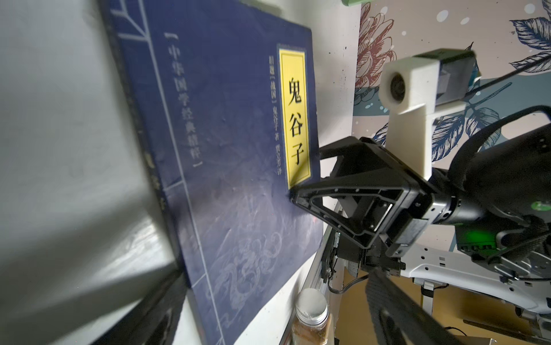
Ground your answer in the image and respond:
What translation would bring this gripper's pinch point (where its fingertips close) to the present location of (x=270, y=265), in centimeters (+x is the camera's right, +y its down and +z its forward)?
(-0.3, 1.8, 5.4)

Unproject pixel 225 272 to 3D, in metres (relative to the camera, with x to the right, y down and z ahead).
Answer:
(-0.028, 0.056, 0.111)

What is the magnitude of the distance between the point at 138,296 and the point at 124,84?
0.076 m

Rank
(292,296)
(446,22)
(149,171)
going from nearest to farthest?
(149,171)
(292,296)
(446,22)

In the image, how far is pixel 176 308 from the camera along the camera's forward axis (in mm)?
89

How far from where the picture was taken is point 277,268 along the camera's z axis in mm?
158

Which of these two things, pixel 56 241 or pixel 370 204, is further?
pixel 370 204

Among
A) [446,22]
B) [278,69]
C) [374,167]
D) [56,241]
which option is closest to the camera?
[56,241]

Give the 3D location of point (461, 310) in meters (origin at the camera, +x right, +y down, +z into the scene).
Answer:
(0.709, 0.506, 0.733)

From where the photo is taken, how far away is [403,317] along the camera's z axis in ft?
0.226

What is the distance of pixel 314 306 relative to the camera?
254 millimetres

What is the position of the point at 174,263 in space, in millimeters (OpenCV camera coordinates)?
(-48, 43, 92)

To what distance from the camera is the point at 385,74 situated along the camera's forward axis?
0.154m

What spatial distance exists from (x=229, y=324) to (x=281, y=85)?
0.474 ft

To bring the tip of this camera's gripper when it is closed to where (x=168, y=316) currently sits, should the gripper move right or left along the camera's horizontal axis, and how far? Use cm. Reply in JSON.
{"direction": "left", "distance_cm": 4.4}

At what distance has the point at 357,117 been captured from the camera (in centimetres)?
67.0

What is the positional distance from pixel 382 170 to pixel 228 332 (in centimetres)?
15.2

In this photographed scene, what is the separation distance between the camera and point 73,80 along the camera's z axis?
55mm

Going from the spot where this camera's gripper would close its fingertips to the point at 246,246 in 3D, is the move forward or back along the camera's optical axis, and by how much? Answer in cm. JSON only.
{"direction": "forward", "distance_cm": 2.9}

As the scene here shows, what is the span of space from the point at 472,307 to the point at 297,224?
3.300 feet

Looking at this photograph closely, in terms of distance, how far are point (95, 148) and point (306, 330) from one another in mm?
295

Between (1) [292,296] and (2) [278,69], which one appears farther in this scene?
(1) [292,296]

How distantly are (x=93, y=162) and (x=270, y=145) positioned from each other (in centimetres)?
8.6

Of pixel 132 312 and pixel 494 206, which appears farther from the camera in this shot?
pixel 494 206

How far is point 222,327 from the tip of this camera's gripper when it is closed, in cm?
5.4

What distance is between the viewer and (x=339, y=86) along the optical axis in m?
0.385

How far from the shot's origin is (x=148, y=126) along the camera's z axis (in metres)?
0.068
